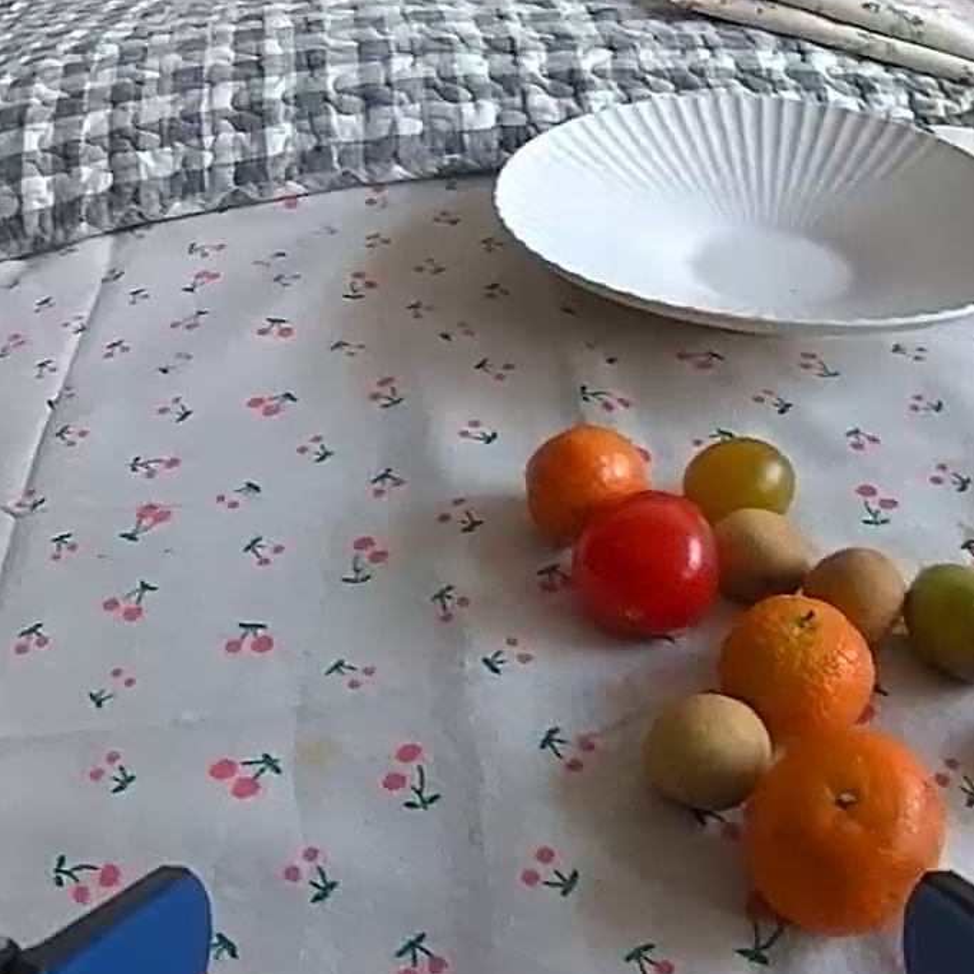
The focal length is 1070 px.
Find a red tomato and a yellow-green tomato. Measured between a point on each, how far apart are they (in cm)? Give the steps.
Red tomato: pixel (639, 560), depth ~ 26.7 cm
Yellow-green tomato: pixel (734, 476), depth ~ 29.7 cm
Gap in the image plane ~ 3.9 cm
Depth gap = 29.7 - 26.7 = 3.0 cm
Total distance = sqrt(gap in the image plane**2 + depth gap**2) = sqrt(3.9**2 + 3.0**2) = 4.9 cm
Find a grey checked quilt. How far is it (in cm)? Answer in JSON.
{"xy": [241, 69], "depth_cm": 46.8}
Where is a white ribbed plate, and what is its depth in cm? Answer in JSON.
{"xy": [726, 211], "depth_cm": 43.5}
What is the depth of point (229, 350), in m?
0.384
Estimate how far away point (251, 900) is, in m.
0.231
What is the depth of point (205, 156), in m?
0.455
